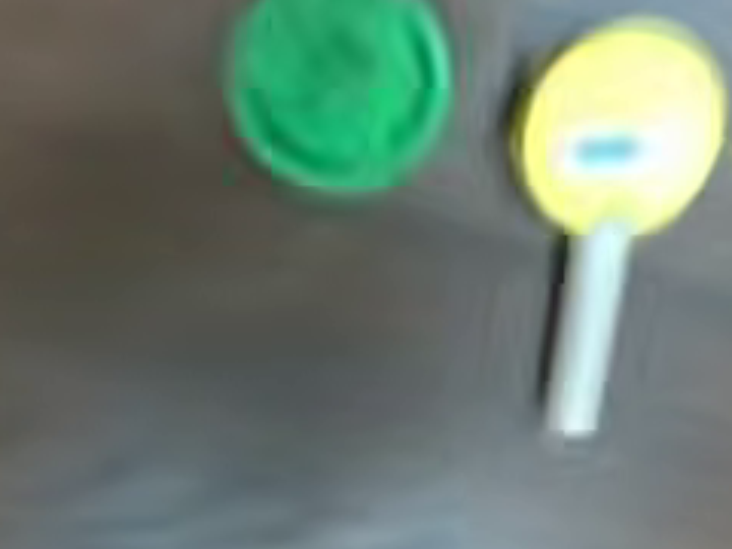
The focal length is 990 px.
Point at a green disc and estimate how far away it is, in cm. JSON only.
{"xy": [337, 71], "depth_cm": 24.1}
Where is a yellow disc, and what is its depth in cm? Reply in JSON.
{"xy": [617, 126], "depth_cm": 24.4}
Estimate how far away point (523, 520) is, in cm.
29.4
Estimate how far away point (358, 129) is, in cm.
24.5
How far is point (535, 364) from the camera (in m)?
0.280
